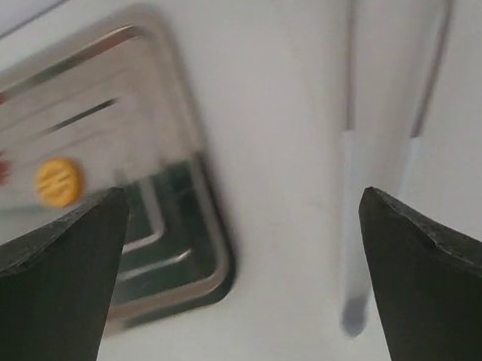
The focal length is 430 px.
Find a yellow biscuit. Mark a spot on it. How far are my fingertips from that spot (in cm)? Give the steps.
Where the fingertips would meet: pixel (244, 195), depth ≈ 14.9 cm
Yellow biscuit: pixel (59, 174), depth ≈ 39.0 cm
Ahead = object depth − fingertip depth = 39.0 − 14.9 = 24.1 cm
Right of the fingertips ≈ -17.1 cm
Down from the fingertips ≈ 0.8 cm
Straight-line distance = √(ahead² + right² + down²) = √(24.1² + (-17.1)² + 0.8²) = 29.6 cm
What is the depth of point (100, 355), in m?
0.378
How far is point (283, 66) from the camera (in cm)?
34.5
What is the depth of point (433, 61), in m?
0.312
